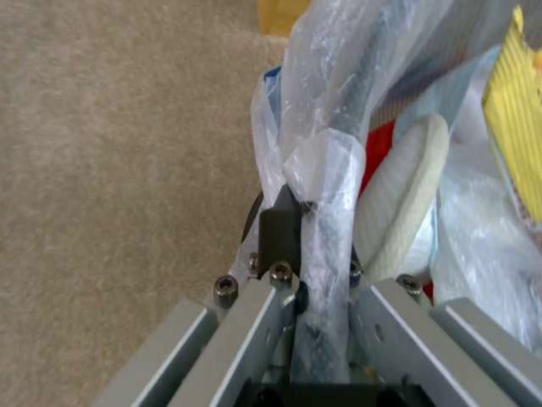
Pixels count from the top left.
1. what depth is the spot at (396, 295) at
Roughly 8.5 centimeters.
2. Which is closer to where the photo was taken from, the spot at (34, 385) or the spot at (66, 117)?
The spot at (34, 385) is closer.
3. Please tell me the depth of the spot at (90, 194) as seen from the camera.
I'd say 36.6 centimeters.
